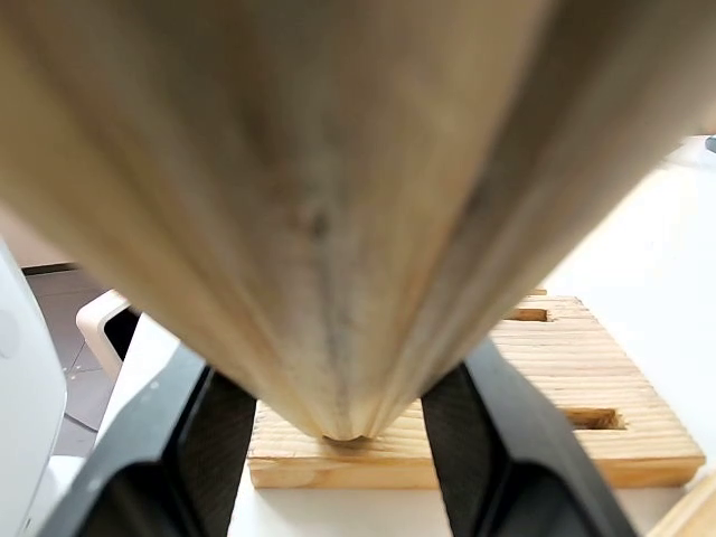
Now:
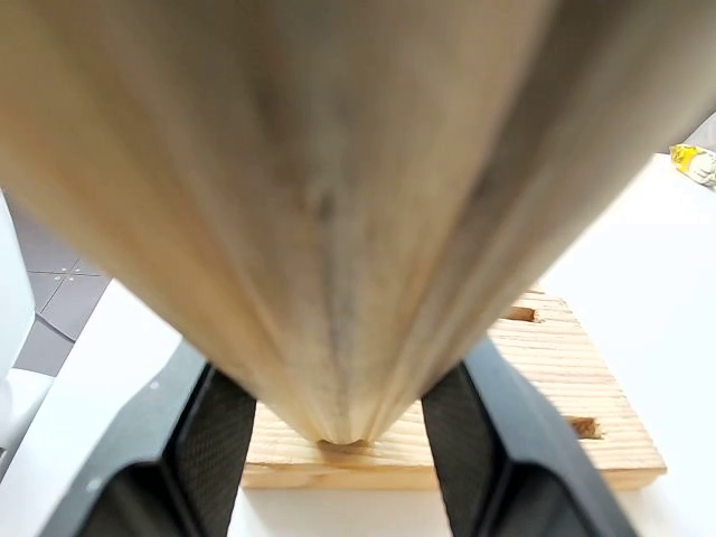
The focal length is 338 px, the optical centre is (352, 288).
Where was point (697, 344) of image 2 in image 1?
[687, 302]
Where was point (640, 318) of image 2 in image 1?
[629, 290]
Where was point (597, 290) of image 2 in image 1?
[584, 274]
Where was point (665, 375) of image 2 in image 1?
[668, 335]
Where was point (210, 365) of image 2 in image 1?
on the gripper
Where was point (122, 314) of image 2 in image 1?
hidden
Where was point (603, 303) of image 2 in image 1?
[592, 285]
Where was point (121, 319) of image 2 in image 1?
hidden
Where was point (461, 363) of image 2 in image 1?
on the gripper
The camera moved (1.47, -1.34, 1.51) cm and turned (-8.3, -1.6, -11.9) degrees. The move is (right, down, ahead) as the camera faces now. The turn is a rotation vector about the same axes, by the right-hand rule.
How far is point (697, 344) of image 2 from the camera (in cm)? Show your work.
Match in image 1: (687, 302)
Lens distortion: small
Corrected for the turn = (687, 302) rotated by (8.3, 1.6, 11.9) degrees = (697, 324)
Parallax in y = 324 - 344 = -20 px
Pixels from centre = 324 - 288 = 36 px
Depth = (focal length × move down - pixels from centre × move ahead) / parallax = (338 × (-1.34) - 36 × 1.51) / (-20) = (-452.92 - 54.36) / (-20) = -507.28 / (-20) = 25.4 cm
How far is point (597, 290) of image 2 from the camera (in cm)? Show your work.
Match in image 1: (584, 274)
Lens distortion: small
Corrected for the turn = (584, 274) rotated by (8.3, 1.6, 11.9) degrees = (603, 275)
Parallax in y = 275 - 290 = -15 px
Pixels from centre = 275 - 288 = -13 px
Depth = (focal length × move down - pixels from centre × move ahead) / parallax = (338 × (-1.34) - (-13) × 1.51) / (-15) = (-452.92 - (-19.63)) / (-15) = -433.29 / (-15) = 28.9 cm
